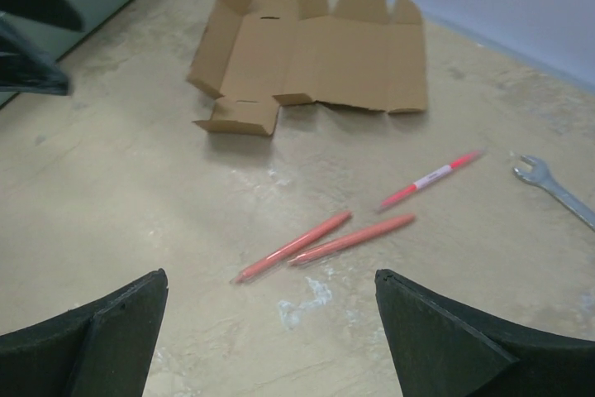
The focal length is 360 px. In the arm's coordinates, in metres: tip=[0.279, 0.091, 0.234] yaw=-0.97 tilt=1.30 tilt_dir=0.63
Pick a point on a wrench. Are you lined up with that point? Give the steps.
Wrench: at (564, 198)
Going straight down, the gripper lands at: (293, 337)
Offset right in the image ≈ 0.293 m
Offset up in the image ≈ 0.136 m
Image right, in the arm's axes = (cos(yaw), sin(yaw)) = (cos(-0.97), sin(-0.97)) = (0.565, -0.825)
Image up, in the arm's axes = (-sin(yaw), cos(yaw)) = (0.825, 0.565)
Move = offset right × image right + offset up × image up = 0.293 × (0.565, -0.825) + 0.136 × (0.825, 0.565) = (0.278, -0.165) m
Goal = tip + move = (0.279, 0.091) + (0.278, -0.165) = (0.557, -0.074) m
Length of the move = √(0.278² + (-0.165)²) = 0.323 m
Lined up (within 0.02 m)? 0.323 ≥ 0.02, so no
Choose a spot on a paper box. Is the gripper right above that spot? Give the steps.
Paper box: at (324, 58)
Going straight down, the gripper lands at: (293, 337)
Offset right in the image ≈ 0.052 m
Offset up in the image ≈ 0.379 m
Image right, in the arm's axes = (cos(yaw), sin(yaw)) = (cos(-0.97), sin(-0.97)) = (0.565, -0.825)
Image up, in the arm's axes = (-sin(yaw), cos(yaw)) = (0.825, 0.565)
Move = offset right × image right + offset up × image up = 0.052 × (0.565, -0.825) + 0.379 × (0.825, 0.565) = (0.342, 0.171) m
Goal = tip + move = (0.279, 0.091) + (0.342, 0.171) = (0.621, 0.262) m
Length of the move = √(0.342² + 0.171²) = 0.382 m
Lined up (within 0.02 m)? 0.382 ≥ 0.02, so no
